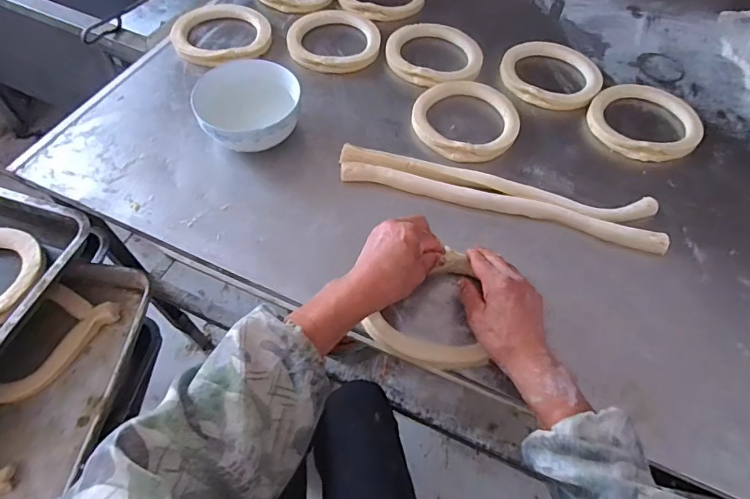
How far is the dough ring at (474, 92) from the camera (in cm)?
73.6
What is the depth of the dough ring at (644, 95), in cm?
74.7
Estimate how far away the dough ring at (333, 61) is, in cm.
86.0
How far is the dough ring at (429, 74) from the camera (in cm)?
83.2
